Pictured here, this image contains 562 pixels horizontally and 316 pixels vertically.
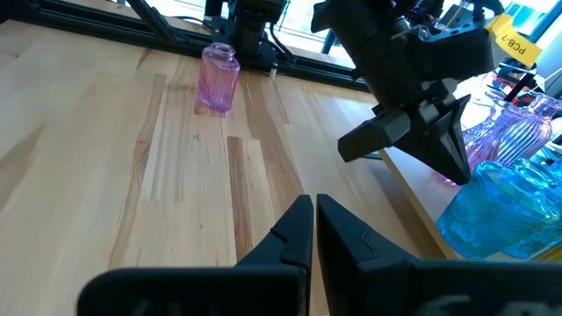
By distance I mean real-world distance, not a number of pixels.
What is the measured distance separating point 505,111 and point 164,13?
0.67 m

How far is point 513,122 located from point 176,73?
0.47m

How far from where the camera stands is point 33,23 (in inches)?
17.25

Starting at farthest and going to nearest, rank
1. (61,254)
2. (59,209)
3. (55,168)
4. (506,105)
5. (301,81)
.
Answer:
1. (301,81)
2. (506,105)
3. (55,168)
4. (59,209)
5. (61,254)

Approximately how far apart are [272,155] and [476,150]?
0.25 meters

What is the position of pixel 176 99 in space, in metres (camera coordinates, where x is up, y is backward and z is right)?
(0.085, -0.406, -0.157)

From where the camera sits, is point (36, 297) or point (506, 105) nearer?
point (36, 297)

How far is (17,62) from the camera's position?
14.17 inches

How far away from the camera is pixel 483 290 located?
3.5 centimetres

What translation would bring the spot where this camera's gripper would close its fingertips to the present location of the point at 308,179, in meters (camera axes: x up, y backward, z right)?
(-0.008, -0.257, 0.018)

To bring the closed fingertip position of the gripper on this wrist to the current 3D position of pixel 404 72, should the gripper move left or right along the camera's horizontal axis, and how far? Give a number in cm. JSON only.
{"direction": "right", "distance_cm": 8.9}

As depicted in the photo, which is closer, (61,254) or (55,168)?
(61,254)

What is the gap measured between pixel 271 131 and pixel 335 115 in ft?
0.50

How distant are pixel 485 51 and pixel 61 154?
37.7cm

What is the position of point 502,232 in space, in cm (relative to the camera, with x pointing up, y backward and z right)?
(-6.6, -25.6, 19.6)

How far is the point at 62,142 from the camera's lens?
0.29m

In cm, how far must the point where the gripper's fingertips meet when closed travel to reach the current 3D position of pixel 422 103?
18.1

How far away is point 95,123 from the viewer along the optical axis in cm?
32.3

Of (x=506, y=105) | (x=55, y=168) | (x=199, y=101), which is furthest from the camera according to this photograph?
(x=199, y=101)

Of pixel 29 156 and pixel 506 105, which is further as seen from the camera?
pixel 506 105

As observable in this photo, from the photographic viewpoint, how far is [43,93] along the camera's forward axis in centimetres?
33.4

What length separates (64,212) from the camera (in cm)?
23.6

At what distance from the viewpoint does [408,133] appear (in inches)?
9.97

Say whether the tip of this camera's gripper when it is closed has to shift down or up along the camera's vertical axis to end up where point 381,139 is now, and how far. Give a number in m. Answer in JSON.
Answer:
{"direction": "up", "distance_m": 0.033}

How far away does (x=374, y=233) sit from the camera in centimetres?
7.2

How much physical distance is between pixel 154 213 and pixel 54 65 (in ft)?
0.94

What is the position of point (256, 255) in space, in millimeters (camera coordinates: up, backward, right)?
(-21, -62, -6)
